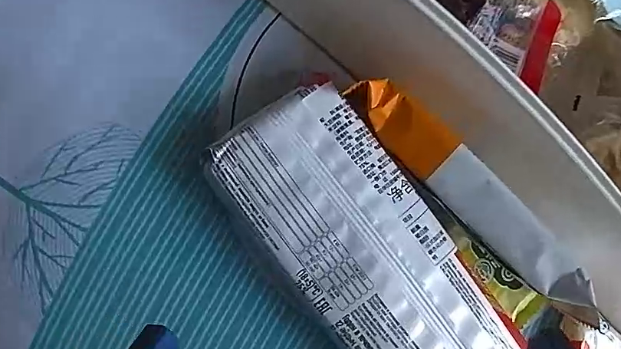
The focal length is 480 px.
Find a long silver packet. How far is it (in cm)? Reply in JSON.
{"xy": [351, 253], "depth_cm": 16.1}
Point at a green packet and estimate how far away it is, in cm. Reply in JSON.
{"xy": [497, 284], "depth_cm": 18.1}
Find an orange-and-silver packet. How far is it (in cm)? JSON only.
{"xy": [428, 146], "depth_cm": 16.4}
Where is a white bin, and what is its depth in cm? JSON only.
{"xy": [428, 46], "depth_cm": 14.4}
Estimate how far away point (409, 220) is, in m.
0.167
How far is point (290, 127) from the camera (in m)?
0.164
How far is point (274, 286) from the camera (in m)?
0.195
